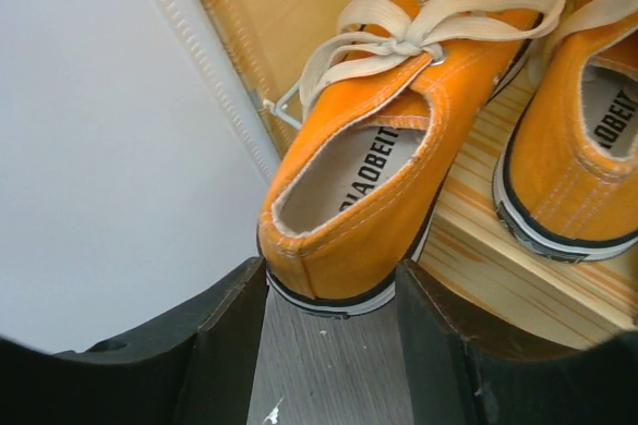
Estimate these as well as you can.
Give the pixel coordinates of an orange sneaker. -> (363, 167)
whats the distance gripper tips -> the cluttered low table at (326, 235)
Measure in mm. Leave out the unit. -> Not found.
